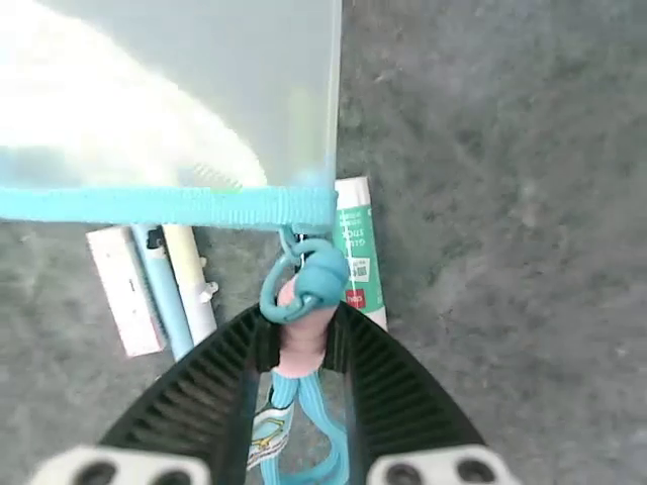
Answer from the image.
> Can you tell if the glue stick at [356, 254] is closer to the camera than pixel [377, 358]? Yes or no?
no
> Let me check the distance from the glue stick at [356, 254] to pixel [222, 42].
10.6 cm
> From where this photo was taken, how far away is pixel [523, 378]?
23.1 cm
